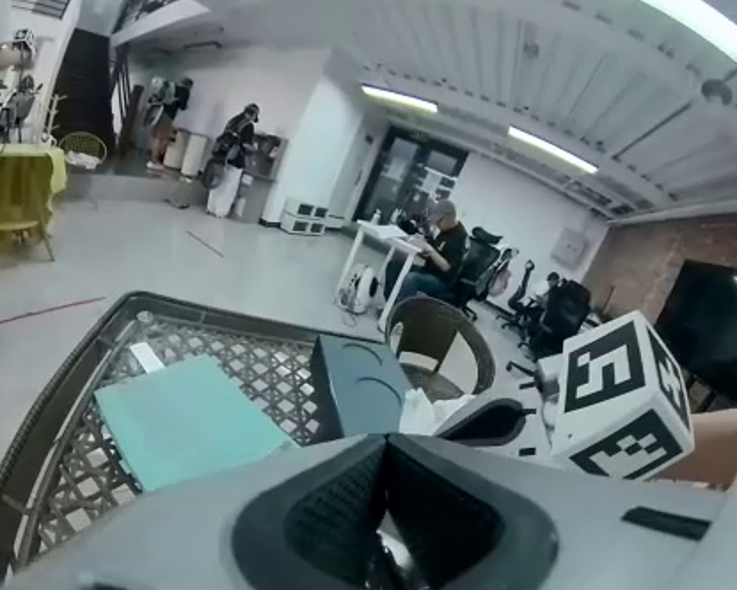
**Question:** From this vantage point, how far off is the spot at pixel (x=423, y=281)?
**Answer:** Its depth is about 2.220 m.

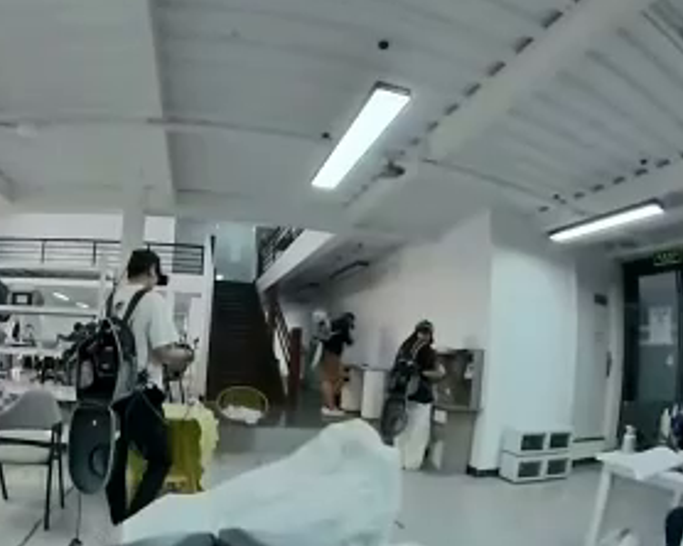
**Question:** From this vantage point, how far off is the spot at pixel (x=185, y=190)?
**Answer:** Its depth is about 3.826 m.

